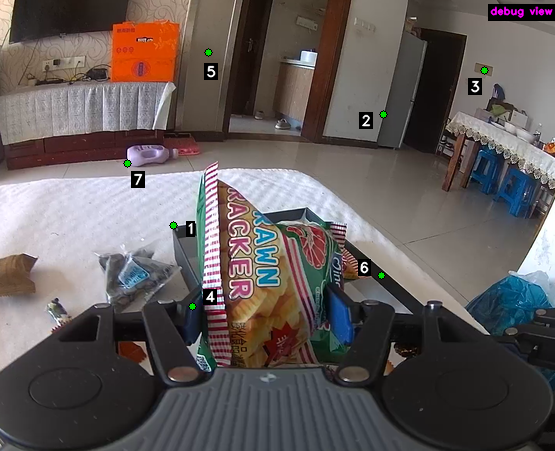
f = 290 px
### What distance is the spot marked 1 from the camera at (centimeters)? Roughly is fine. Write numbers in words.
Thirty-five centimetres

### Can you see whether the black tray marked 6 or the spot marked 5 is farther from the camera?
The spot marked 5

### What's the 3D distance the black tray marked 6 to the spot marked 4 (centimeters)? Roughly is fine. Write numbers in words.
Twenty-two centimetres

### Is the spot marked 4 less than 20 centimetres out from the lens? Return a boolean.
True

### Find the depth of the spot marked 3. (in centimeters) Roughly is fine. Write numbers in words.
Two hundred eighty-nine centimetres

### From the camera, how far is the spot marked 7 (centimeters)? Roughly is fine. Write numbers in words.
One hundred fifty-nine centimetres

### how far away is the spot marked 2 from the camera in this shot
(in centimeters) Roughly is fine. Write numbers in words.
Two hundred ninety-six centimetres

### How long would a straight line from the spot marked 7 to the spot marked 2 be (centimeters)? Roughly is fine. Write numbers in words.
Two hundred sixty-eight centimetres

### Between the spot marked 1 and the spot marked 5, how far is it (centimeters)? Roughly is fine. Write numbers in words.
Two hundred one centimetres

